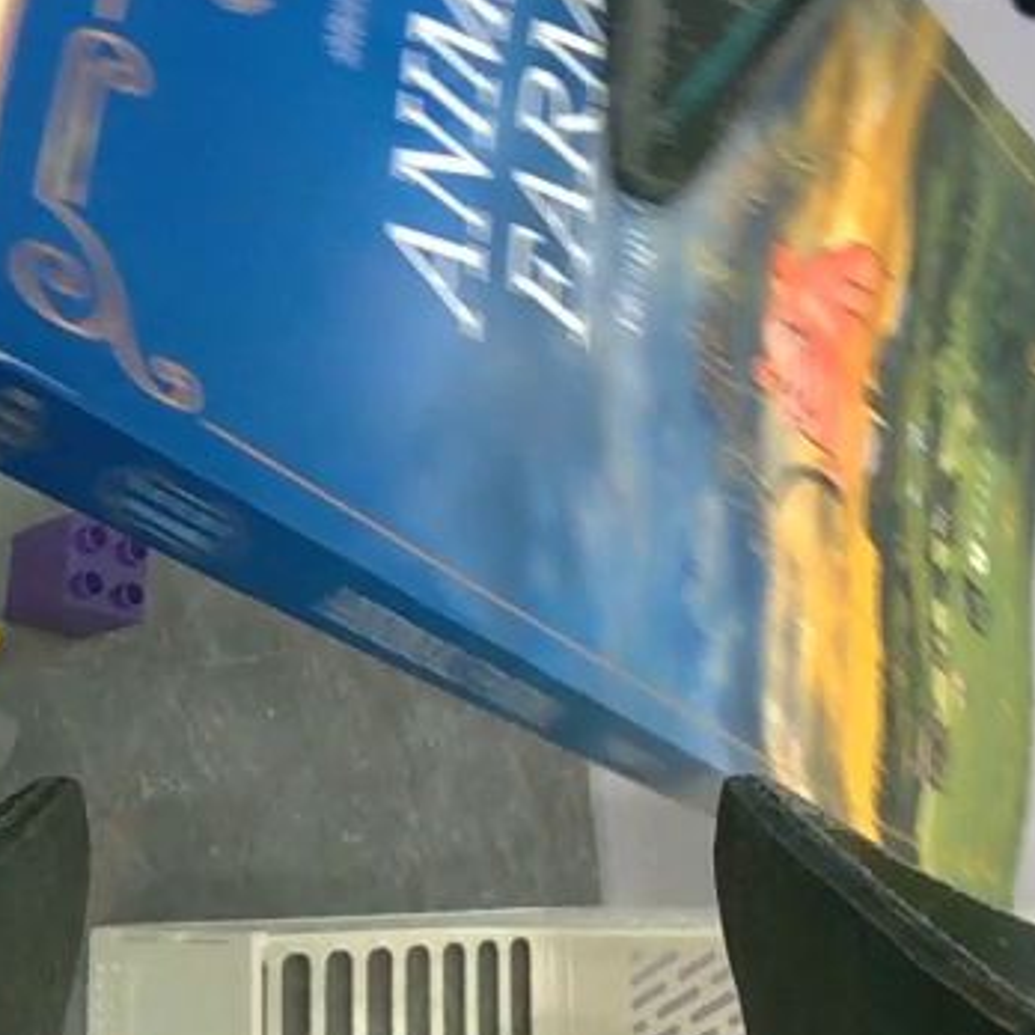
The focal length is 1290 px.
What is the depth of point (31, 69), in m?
0.109
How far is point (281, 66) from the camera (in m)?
0.129
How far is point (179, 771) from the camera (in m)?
0.488
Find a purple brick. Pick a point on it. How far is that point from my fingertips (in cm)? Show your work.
Where the fingertips would meet: at (399, 800), depth ≈ 15.0 cm
Purple brick: at (72, 560), depth ≈ 42.3 cm
Forward = object depth − fingertip depth = 42.3 − 15.0 = 27.3 cm
Right of the fingertips ≈ -11.0 cm
Down from the fingertips ≈ -4.8 cm
Distance = √(forward² + right² + down²) = √(27.3² + (-11.0)² + (-4.8)²) = 29.8 cm
